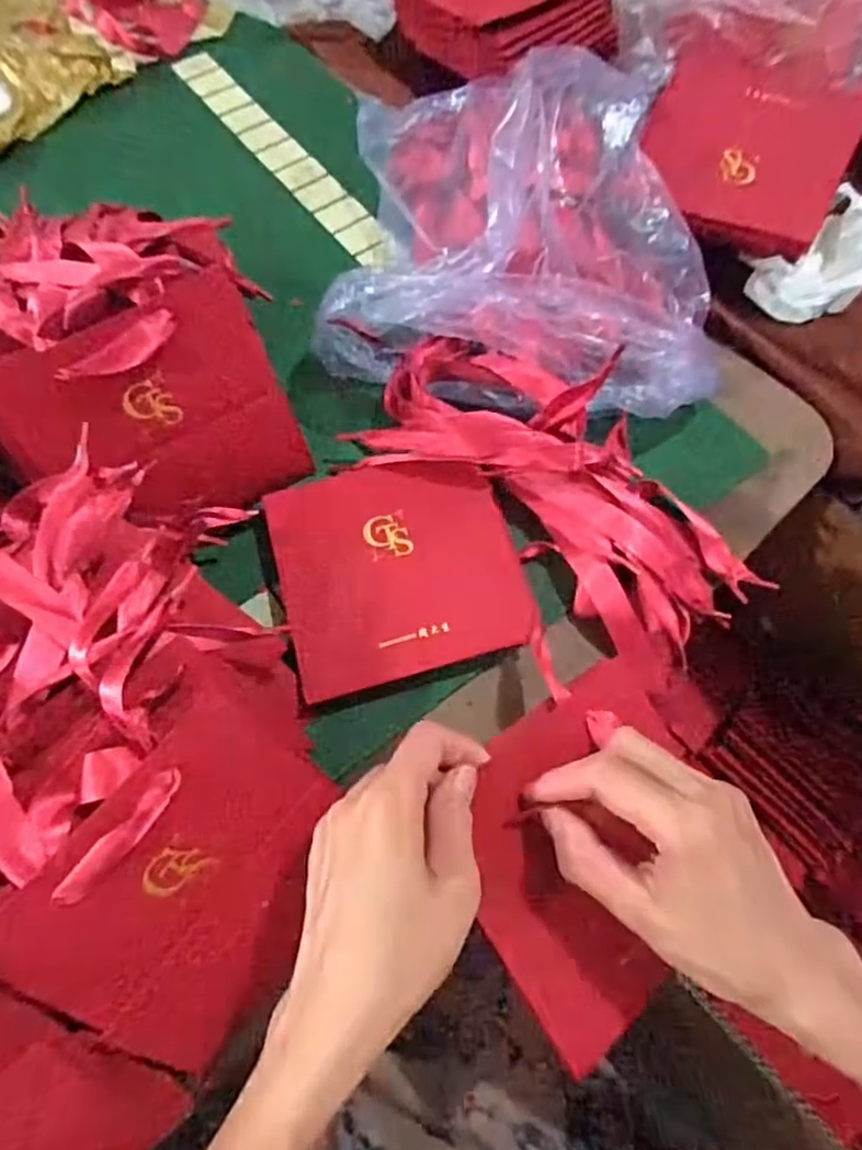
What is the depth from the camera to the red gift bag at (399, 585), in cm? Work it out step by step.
Edge pixels: (281, 606), (511, 538)
Real size parallel to the image plane ≈ 14.7 cm
Apparent size = √((511 - 281)² + (606 - 538)²) = 240 px
Focal length ≈ 680 px
Distance = focal length · real size / apparent size = 680 · 14.7 / 240 = 41.6 cm
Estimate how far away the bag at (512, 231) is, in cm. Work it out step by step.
Edge pixels: (319, 305), (708, 305)
Real size parallel to the image plane ≈ 28.1 cm
Apparent size = 708 - 319 = 389 px
Distance = focal length · real size / apparent size = 680 · 28.1 / 389 = 49.1 cm
